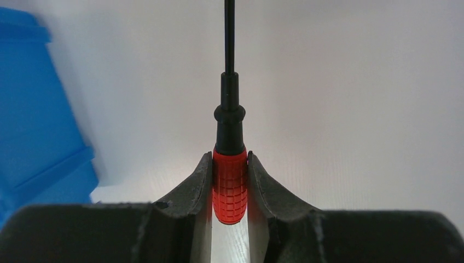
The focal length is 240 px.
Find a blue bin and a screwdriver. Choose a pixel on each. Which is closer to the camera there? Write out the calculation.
Blue bin: pixel (47, 172), depth ≈ 22.5 cm
Screwdriver: pixel (229, 153), depth ≈ 13.1 cm
Compare the depths: 13.1 < 22.5
Closer to the camera: screwdriver
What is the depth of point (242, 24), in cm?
23.6
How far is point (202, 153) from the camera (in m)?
0.285
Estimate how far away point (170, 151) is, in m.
0.286
